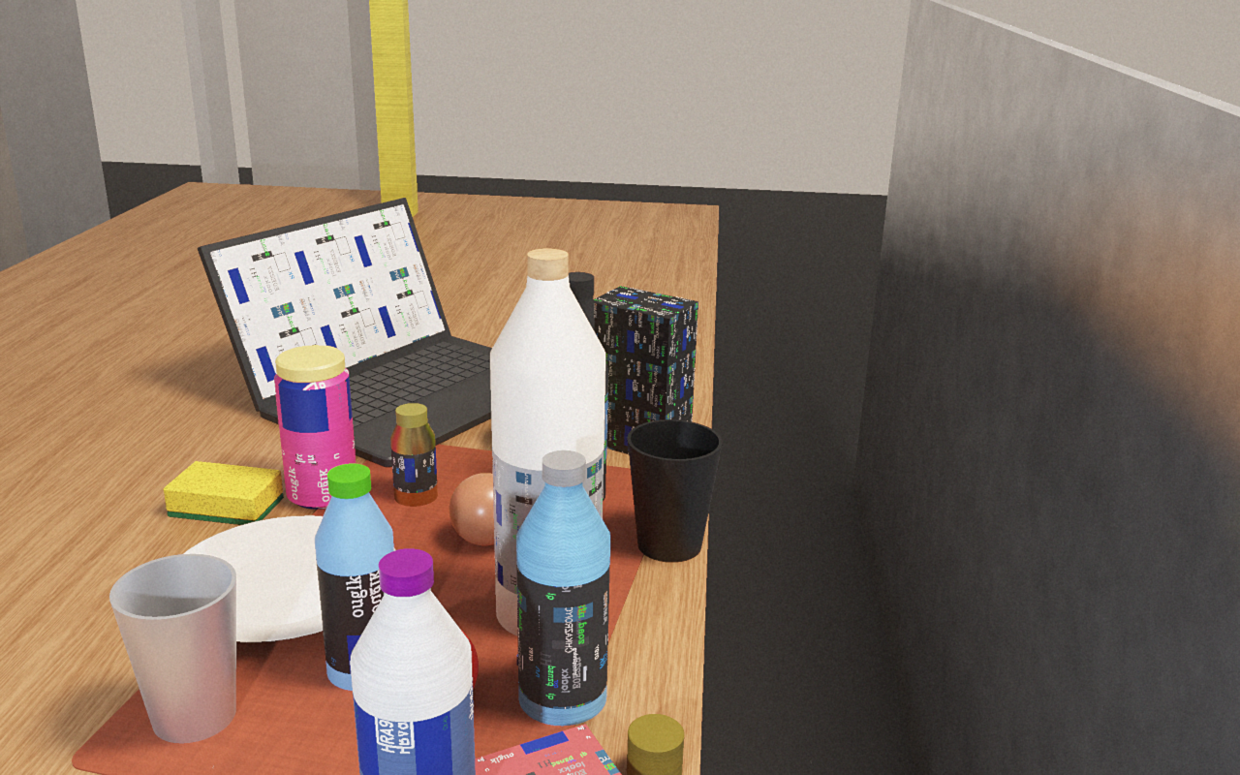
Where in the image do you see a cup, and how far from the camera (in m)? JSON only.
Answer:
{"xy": [672, 485], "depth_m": 0.966}

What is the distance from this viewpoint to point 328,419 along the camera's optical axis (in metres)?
1.045

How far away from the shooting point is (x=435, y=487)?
43.36 inches

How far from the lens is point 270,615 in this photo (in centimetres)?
91.0

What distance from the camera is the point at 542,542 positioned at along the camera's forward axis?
75.0 cm

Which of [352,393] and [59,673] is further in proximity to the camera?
[352,393]

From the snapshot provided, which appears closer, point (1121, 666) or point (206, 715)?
point (206, 715)

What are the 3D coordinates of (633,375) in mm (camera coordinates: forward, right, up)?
(1173, 14, 13)

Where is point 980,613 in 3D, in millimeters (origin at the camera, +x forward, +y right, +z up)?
(1357, 444, -278)

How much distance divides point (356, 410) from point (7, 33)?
1579 mm

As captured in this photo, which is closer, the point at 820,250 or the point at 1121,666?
the point at 1121,666

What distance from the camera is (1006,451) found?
4.221 ft

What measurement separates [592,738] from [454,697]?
0.502ft

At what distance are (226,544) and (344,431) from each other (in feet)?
0.496

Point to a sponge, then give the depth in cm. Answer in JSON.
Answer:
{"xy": [224, 493], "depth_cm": 104.4}

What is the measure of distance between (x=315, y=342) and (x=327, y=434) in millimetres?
318

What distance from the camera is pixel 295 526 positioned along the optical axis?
102.1cm

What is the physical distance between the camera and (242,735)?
78.2cm

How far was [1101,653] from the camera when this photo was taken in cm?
95.3
